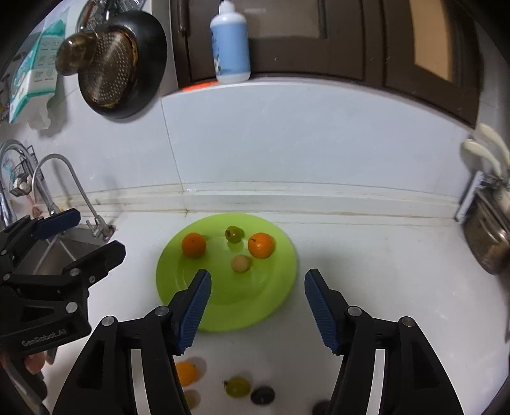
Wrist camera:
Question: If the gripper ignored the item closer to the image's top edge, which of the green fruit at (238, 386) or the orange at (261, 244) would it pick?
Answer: the green fruit

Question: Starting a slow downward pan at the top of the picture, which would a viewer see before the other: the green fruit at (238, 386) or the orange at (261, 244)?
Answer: the orange

